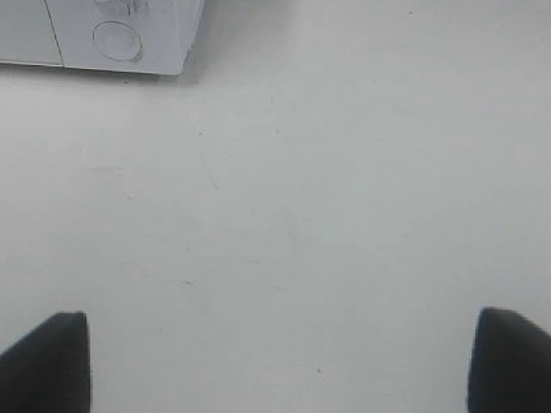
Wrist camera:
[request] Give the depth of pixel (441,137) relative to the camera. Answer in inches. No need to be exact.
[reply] 20 in
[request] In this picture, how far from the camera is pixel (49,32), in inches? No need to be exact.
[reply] 19 in
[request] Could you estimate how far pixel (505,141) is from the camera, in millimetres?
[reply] 505 mm
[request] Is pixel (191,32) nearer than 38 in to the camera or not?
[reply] yes
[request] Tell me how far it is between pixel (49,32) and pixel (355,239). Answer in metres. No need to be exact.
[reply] 0.27 m
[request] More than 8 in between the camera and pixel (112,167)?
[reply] yes
